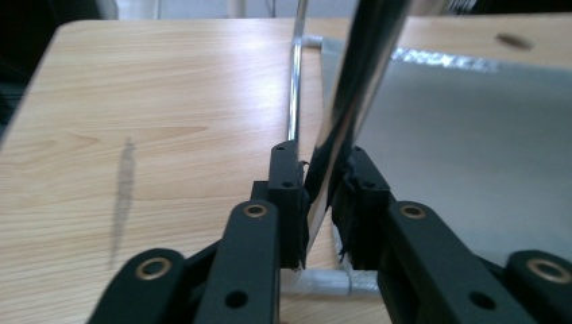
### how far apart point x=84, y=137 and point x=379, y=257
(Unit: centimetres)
Around 20.4 centimeters.

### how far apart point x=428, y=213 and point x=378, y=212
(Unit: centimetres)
Around 1.2 centimeters.

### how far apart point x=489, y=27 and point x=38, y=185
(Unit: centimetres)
Around 55.2 centimeters.

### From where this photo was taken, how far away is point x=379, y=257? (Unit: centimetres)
It's about 8.0 centimeters away.

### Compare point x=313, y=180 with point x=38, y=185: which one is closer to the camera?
Going with point x=313, y=180.

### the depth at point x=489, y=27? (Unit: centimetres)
The camera is 42.6 centimeters from point x=489, y=27.

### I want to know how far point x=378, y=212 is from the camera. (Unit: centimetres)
Looks like 7.8 centimeters.

